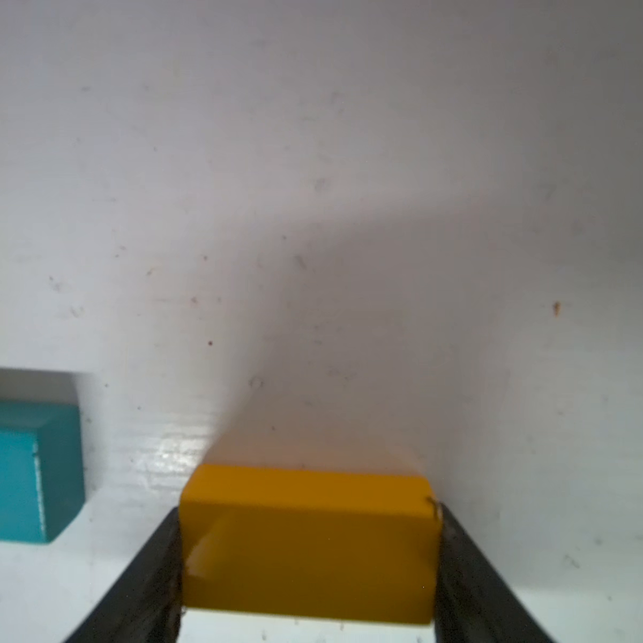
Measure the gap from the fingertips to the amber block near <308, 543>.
0.016 m
